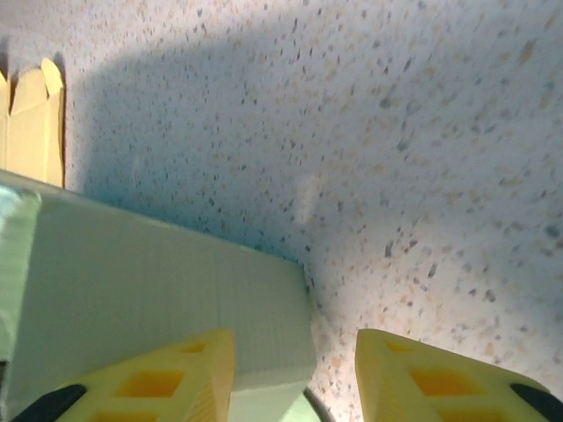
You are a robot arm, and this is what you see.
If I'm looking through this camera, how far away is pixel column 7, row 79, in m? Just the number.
0.433
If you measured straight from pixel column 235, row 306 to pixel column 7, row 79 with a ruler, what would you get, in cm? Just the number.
48.0
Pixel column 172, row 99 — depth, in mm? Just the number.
215
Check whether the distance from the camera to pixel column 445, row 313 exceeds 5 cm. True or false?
True
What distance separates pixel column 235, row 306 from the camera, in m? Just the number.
0.115
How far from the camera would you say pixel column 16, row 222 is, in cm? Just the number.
7.6
